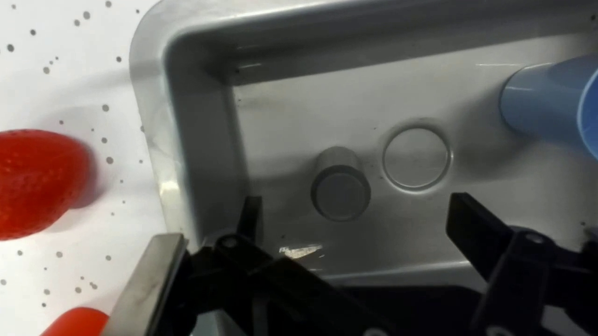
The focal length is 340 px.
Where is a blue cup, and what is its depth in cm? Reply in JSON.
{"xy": [549, 97], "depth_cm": 14.4}
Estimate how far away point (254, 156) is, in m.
0.204
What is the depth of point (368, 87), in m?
0.192
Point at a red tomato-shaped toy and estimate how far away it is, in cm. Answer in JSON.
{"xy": [44, 159], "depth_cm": 13.5}
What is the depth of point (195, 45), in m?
0.145
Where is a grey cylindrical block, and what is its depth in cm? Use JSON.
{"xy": [341, 192], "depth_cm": 14.3}
